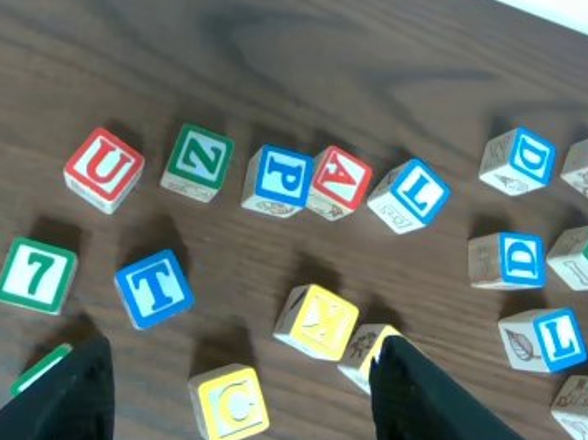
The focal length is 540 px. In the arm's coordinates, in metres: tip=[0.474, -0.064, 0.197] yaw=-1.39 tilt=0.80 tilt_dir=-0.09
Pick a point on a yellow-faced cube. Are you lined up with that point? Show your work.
Yellow-faced cube: pixel (319, 316)
Going straight down, the gripper lands at: (133, 352)
Offset right in the image ≈ 0.091 m
Offset up in the image ≈ 0.019 m
Image right, in the arm's axes = (cos(yaw), sin(yaw)) = (cos(-1.39), sin(-1.39)) = (0.180, -0.984)
Image up, in the arm's axes = (-sin(yaw), cos(yaw)) = (0.984, 0.180)
Move = offset right × image right + offset up × image up = 0.091 × (0.180, -0.984) + 0.019 × (0.984, 0.180) = (0.035, -0.086) m
Goal = tip + move = (0.474, -0.064) + (0.035, -0.086) = (0.509, -0.150) m
Length of the move = √(0.035² + (-0.086)²) = 0.093 m
Lined up (within 0.02 m)? 0.093 ≥ 0.02, so no
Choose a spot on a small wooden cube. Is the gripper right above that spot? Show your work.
Small wooden cube: pixel (226, 389)
Going straight down, the gripper lands at: (133, 352)
Offset right in the image ≈ 0.042 m
Offset up in the image ≈ -0.016 m
Image right, in the arm's axes = (cos(yaw), sin(yaw)) = (cos(-1.39), sin(-1.39)) = (0.180, -0.984)
Image up, in the arm's axes = (-sin(yaw), cos(yaw)) = (0.984, 0.180)
Move = offset right × image right + offset up × image up = 0.042 × (0.180, -0.984) + (-0.016) × (0.984, 0.180) = (-0.008, -0.044) m
Goal = tip + move = (0.474, -0.064) + (-0.008, -0.044) = (0.466, -0.108) m
Length of the move = √((-0.008)² + (-0.044)²) = 0.045 m
Lined up (within 0.02 m)? 0.045 ≥ 0.02, so no
